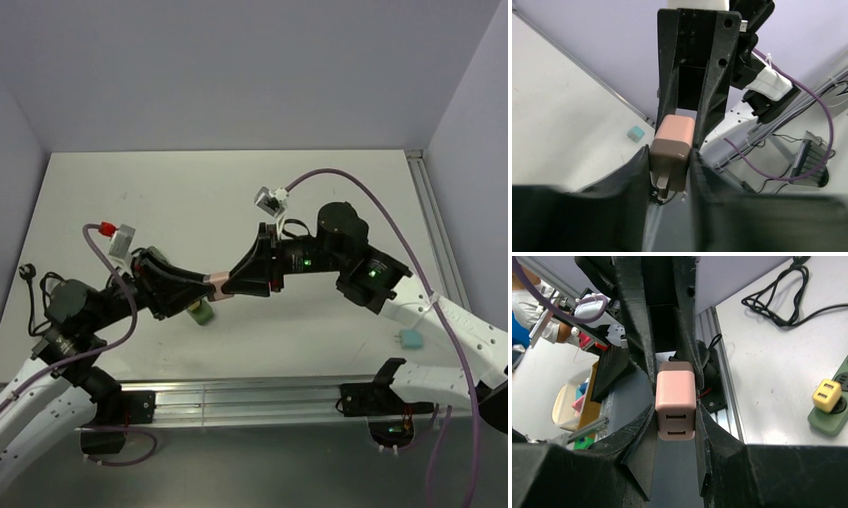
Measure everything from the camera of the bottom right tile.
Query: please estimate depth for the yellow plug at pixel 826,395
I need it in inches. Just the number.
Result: 12.5
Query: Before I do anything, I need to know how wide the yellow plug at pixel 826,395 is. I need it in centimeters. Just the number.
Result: 4.2
